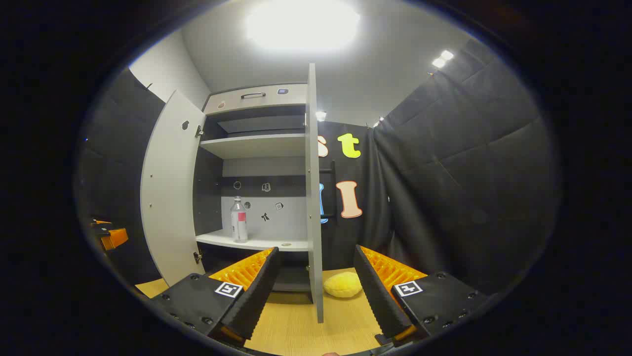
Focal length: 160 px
Query: please estimate depth for point x=384, y=253
Options: 123.2 inches | 70.1 inches | 216.5 inches | 39.9 inches
Result: 39.9 inches
Query: please estimate depth for point x=379, y=123
Options: 47.9 inches | 86.4 inches | 14.7 inches | 26.6 inches
Result: 47.9 inches
Query: please estimate depth for point x=354, y=166
Options: 47.2 inches | 24.5 inches | 90.8 inches
Result: 47.2 inches
